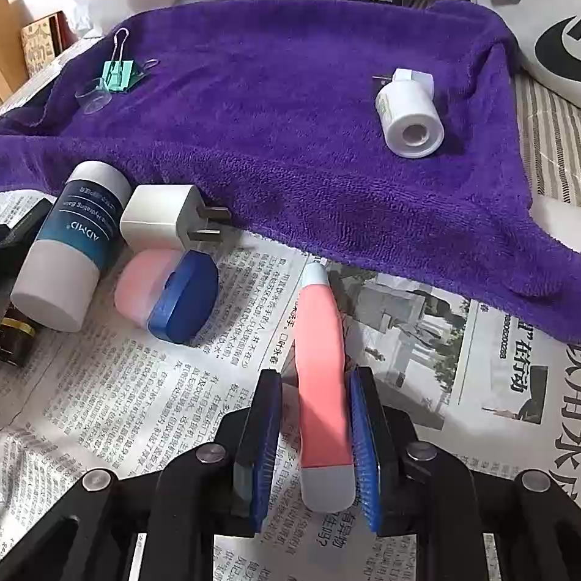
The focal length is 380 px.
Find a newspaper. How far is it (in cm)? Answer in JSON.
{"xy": [522, 389], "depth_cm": 11.9}
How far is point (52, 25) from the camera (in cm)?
49.6
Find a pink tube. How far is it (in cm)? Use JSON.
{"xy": [323, 389], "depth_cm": 11.1}
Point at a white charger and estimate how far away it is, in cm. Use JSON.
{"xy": [164, 218], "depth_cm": 13.9}
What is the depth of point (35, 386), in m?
0.13
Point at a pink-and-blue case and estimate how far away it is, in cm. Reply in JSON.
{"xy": [170, 292], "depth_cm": 12.8}
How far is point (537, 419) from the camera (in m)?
0.11
